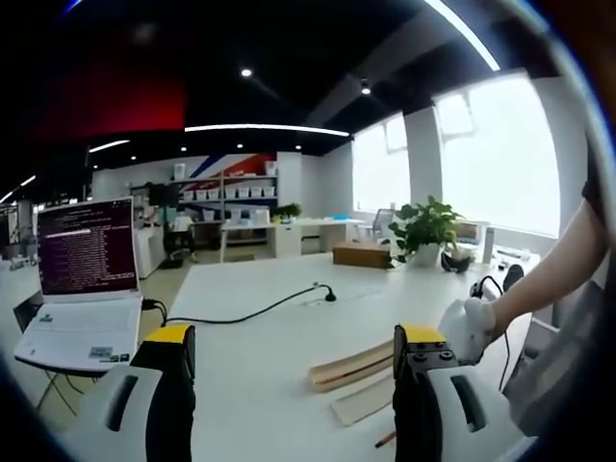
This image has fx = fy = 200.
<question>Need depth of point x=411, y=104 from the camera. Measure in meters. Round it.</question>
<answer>About 2.62 meters.</answer>
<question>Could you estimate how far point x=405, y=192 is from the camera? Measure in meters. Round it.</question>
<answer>About 3.22 meters.</answer>
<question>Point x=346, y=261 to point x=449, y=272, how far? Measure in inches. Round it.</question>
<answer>About 20 inches.</answer>
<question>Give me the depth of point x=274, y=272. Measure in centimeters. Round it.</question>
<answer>About 92 centimeters.</answer>
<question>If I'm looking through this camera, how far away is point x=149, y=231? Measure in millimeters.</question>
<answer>About 3478 millimeters.</answer>
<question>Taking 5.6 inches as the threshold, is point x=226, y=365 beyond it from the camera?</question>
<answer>Yes.</answer>
